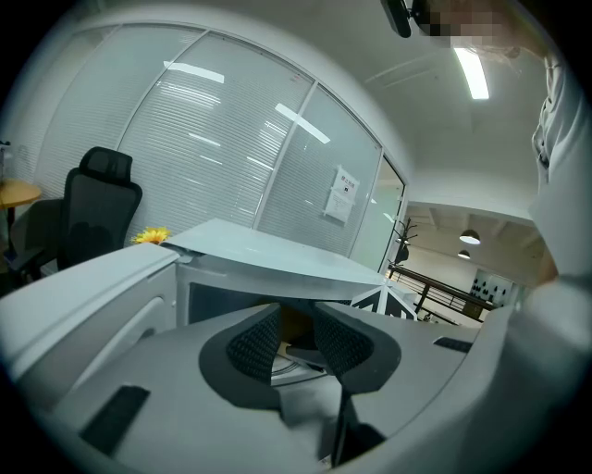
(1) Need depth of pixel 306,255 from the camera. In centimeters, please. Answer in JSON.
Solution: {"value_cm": 27.1}
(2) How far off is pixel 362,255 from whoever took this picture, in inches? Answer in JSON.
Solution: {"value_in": 65.8}
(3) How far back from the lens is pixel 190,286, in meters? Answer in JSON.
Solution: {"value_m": 0.114}
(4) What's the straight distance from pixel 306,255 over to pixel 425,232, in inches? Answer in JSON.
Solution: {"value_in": 174.1}
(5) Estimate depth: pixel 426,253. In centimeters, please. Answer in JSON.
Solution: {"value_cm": 294.1}
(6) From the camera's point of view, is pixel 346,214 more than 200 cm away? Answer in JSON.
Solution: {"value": false}
